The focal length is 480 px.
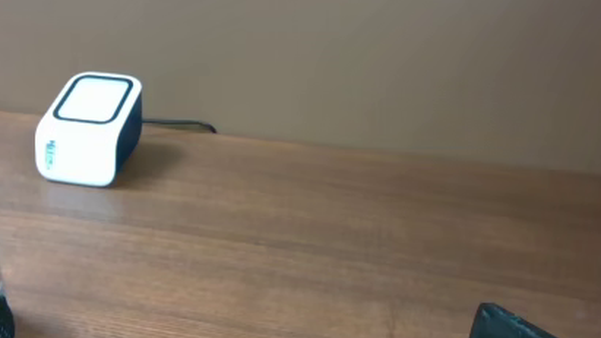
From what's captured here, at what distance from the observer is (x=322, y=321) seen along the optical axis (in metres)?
0.358

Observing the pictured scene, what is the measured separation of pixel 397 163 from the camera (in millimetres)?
615

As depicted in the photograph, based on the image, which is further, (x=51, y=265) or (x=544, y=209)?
(x=544, y=209)

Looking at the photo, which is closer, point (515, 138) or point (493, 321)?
point (493, 321)

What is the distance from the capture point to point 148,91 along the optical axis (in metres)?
0.618

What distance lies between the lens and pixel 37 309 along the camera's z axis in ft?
1.066

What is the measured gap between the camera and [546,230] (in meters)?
0.513

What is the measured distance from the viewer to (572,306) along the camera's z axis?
0.413 meters

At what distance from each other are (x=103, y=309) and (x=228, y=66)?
0.356 m

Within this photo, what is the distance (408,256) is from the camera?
0.444 metres

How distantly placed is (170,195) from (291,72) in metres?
0.226

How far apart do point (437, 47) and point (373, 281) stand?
31.1 centimetres

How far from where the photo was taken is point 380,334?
0.355 metres

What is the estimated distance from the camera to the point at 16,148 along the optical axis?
1.768ft

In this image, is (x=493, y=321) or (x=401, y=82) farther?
(x=401, y=82)

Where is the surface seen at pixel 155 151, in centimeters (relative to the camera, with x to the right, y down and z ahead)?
(-18.0, -2.2, 57.1)

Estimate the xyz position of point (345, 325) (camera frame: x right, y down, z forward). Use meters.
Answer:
(0.032, 0.114, 0.357)

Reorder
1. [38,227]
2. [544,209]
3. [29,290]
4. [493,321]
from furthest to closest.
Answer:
[544,209]
[38,227]
[29,290]
[493,321]

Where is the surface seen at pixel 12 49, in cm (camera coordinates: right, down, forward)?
(-39.2, -16.3, 59.5)

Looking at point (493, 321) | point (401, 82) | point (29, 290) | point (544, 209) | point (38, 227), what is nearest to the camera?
point (493, 321)

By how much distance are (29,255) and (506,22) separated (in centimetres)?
55.2

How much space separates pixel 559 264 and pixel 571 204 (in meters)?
0.136

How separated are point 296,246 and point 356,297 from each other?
0.247 feet
